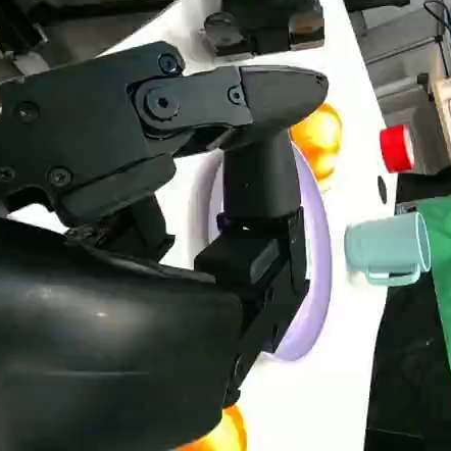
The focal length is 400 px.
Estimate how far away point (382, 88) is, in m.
1.84
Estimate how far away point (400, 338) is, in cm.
89.6
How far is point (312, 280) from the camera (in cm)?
40.1
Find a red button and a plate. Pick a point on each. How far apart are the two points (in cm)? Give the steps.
Red button: at (395, 148), depth ≈ 77.4 cm
Plate: at (314, 268), depth ≈ 40.8 cm
Gap in the image plane ≈ 28.3 cm
Depth gap = 77.4 − 40.8 = 36.6 cm
Straight-line distance = √(gap in the image plane² + depth gap²) = √(28.3² + 36.6²) = 46.3 cm
